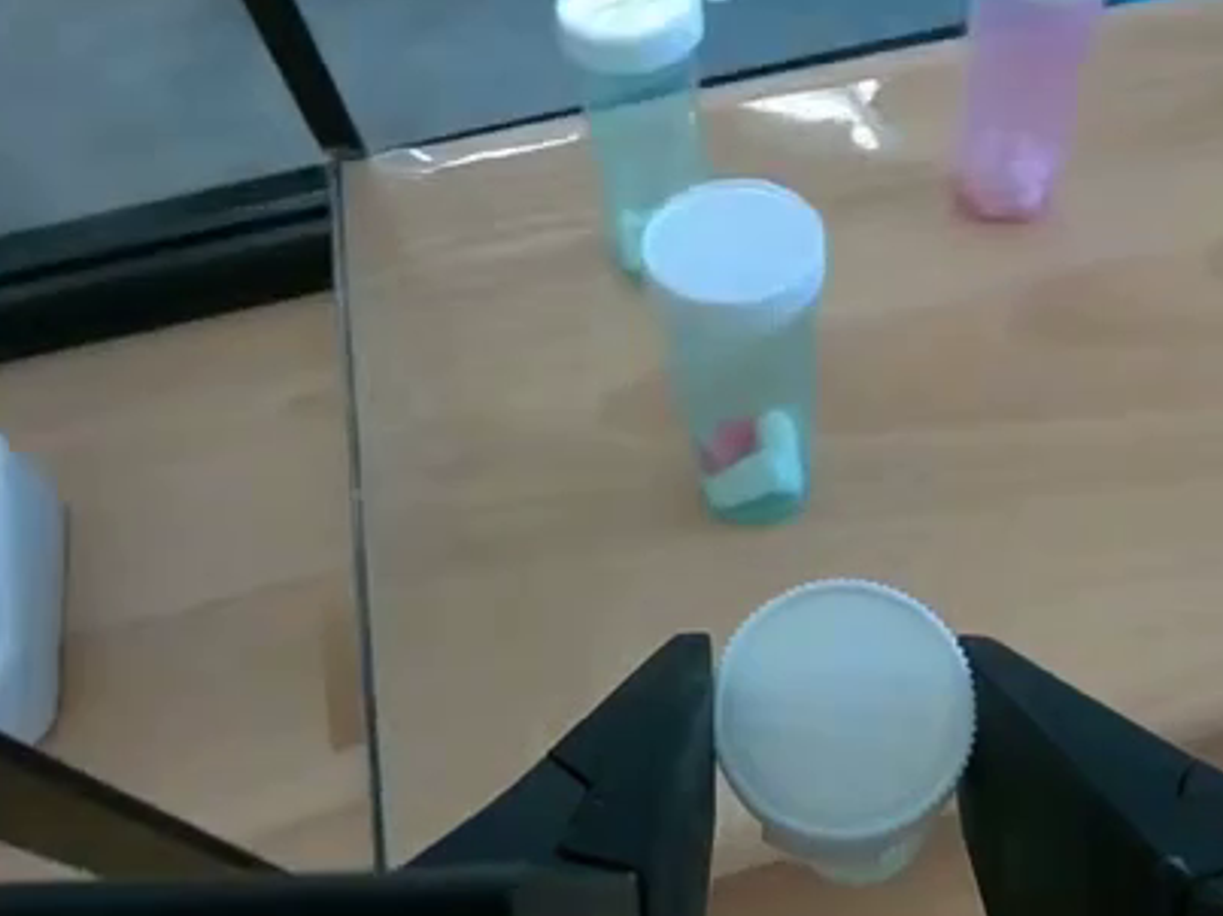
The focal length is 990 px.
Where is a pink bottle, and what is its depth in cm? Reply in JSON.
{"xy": [1036, 56], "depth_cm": 19.6}
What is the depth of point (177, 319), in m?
0.286
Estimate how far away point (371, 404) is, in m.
0.209
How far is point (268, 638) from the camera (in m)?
0.230
